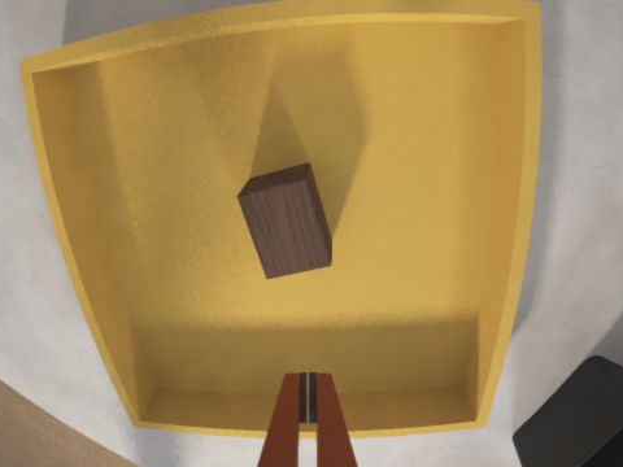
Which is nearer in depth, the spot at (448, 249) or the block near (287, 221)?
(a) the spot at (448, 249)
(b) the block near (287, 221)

b

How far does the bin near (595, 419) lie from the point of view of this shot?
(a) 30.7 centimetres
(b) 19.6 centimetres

b

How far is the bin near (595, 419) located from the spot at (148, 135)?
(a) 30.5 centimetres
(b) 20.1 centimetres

a

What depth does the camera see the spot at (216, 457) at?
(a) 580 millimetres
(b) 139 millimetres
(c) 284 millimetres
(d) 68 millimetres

c

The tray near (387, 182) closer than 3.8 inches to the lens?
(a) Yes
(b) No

b

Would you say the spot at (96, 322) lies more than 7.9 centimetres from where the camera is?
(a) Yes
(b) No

a

